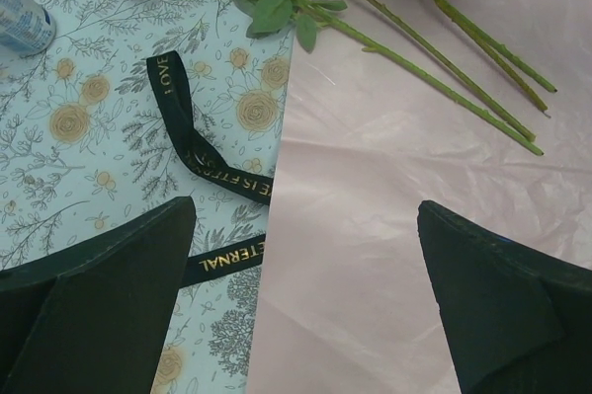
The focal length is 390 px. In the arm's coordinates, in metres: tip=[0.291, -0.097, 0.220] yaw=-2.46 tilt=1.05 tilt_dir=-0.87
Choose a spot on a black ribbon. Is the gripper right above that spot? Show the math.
Black ribbon: at (201, 157)
Where the gripper would land: (315, 218)
Error right in the image ~ -0.102 m
Error up in the image ~ 0.053 m
Image right, in the arm's axes = (cos(yaw), sin(yaw)) = (cos(-2.46), sin(-2.46)) = (-0.777, -0.630)
Image up, in the arm's axes = (-sin(yaw), cos(yaw)) = (0.630, -0.777)
Move = error right * image right + error up * image up = -0.102 * (-0.777, -0.630) + 0.053 * (0.630, -0.777) = (0.113, 0.023) m
Target = tip + move = (0.291, -0.097) + (0.113, 0.023) = (0.404, -0.074) m
Length of the move = sqrt(0.113**2 + 0.023**2) = 0.115 m
Lined up (within 0.02 m)? 0.115 >= 0.02, so no
